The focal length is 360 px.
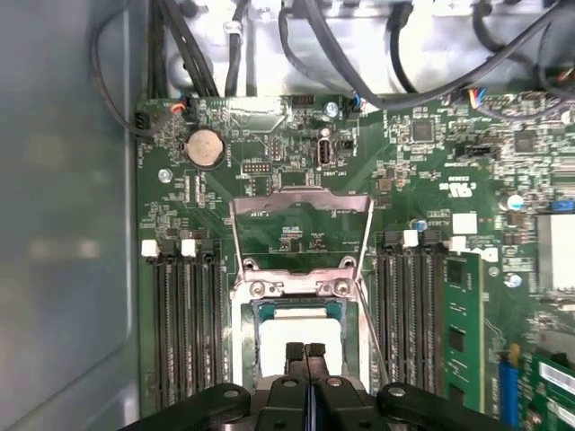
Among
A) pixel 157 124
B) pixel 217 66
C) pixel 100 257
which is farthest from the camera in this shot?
pixel 217 66

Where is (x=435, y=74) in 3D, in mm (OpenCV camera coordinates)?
(91, -88, 215)

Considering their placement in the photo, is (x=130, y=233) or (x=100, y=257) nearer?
(x=100, y=257)

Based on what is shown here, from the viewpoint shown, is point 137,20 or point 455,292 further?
point 137,20

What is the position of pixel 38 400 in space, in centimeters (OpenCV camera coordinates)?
(-8.5, 6.3, 12.2)

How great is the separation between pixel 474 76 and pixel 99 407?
24.9cm

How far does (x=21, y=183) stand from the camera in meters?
0.116

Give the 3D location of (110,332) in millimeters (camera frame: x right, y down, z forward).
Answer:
(-85, 55, 172)

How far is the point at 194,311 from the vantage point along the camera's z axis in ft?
0.644

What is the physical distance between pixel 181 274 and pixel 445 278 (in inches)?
5.60

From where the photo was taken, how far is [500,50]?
0.611 ft

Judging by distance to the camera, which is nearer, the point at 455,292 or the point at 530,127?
the point at 455,292

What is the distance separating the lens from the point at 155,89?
21.5 centimetres

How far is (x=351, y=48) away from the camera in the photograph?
8.46 inches

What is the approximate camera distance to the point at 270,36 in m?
0.216

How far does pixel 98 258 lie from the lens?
0.163m

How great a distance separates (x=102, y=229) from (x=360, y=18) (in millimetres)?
189

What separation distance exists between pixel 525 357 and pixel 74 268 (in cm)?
21.9

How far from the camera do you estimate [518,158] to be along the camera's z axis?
0.201 meters

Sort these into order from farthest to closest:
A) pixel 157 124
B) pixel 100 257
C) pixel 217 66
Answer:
pixel 217 66
pixel 157 124
pixel 100 257

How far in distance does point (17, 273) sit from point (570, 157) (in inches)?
10.58

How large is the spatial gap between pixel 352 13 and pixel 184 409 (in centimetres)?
22.3

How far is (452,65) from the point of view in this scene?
0.215 m
